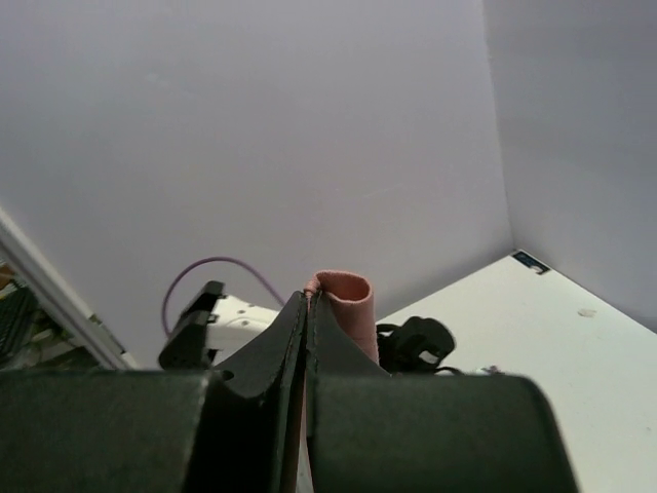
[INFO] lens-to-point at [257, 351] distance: 9 centimeters
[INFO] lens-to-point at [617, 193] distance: 74 centimeters
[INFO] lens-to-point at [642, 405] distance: 68 centimeters
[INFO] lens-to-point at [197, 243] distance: 87 centimeters
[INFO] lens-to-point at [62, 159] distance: 73 centimeters
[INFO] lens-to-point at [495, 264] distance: 108 centimeters
